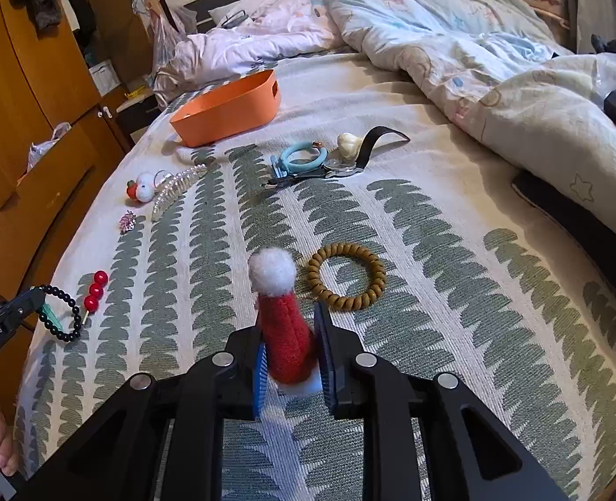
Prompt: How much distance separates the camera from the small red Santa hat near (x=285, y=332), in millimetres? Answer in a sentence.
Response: It's 94mm away.

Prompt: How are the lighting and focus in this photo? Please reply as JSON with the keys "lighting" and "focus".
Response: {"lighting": "indoor, moderate, with darker areas at the upper left", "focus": "mostly clear"}

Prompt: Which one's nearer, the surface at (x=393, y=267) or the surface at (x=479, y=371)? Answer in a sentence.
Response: Pretty sure it's the surface at (x=479, y=371).

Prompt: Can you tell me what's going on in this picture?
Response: A black gripper is at a small red and white Santa hat above a leaf-patterned bedspread, with hair ties, beaded accessories and an orange basket scattered around.

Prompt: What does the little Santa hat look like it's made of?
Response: It seems to be made of soft, fuzzy felt or wool-like fabric.

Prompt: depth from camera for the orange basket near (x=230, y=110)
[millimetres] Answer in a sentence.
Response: I'd estimate 375mm.

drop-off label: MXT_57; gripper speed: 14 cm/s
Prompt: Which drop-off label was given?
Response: The label is MXT_57.

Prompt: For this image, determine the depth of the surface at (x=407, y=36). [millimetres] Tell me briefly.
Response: 512mm.

